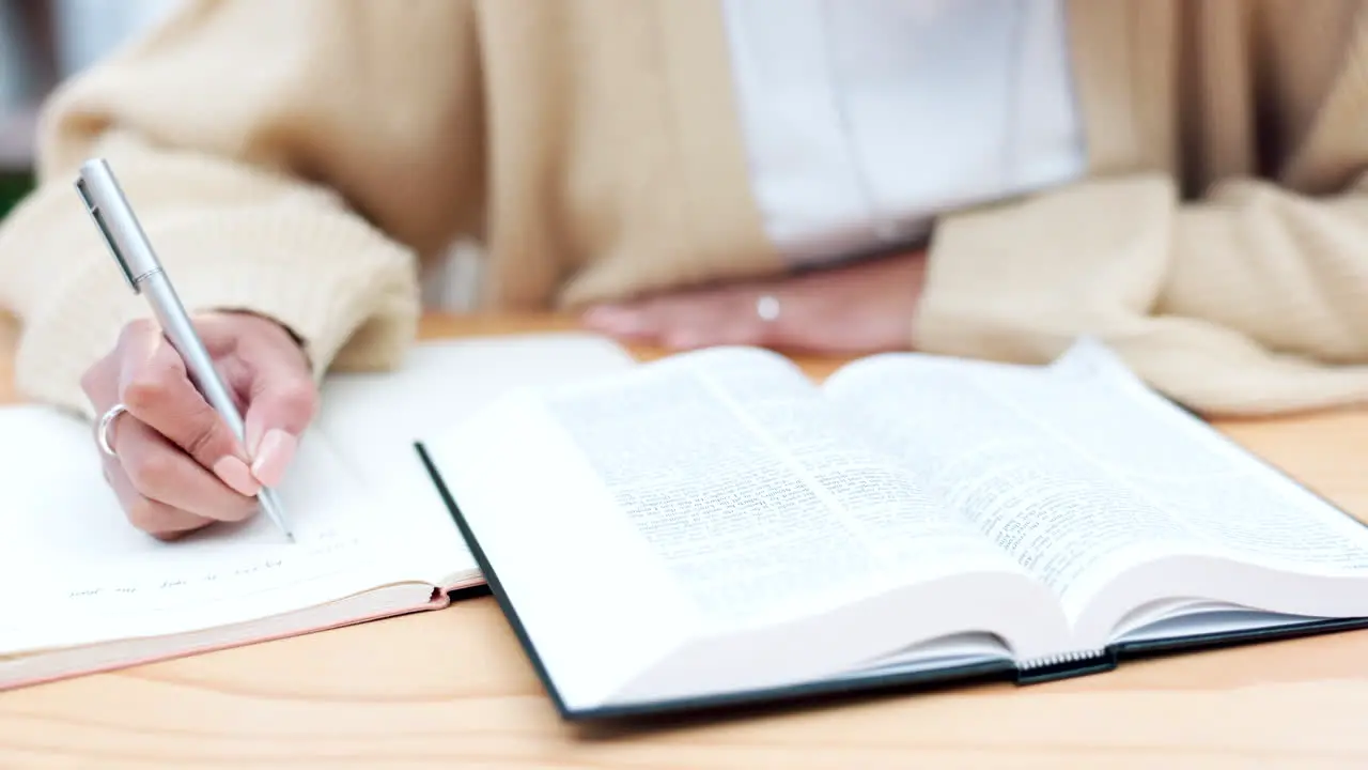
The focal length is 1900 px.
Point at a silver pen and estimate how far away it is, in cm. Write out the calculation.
Pixel: (161, 301)
Opposite edges: (86, 164), (293, 539)
Size in pixels = √((293 − 86)² + (539 − 164)²) = 428 px
Real size ≈ 12.9 cm
Distance from the camera = focal length × real size ÷ size in pixels = 1900 × 12.9 ÷ 428 = 57.3 cm
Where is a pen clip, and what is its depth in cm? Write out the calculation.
Pixel: (107, 234)
Opposite edges: (77, 180), (137, 292)
Size in pixels = √((137 − 77)² + (292 − 180)²) = 127 px
Real size ≈ 3.8 cm
Distance from the camera = focal length × real size ÷ size in pixels = 1900 × 3.8 ÷ 127 = 56.9 cm
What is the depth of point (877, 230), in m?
0.845
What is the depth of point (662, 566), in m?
0.504
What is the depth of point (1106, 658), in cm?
51.5
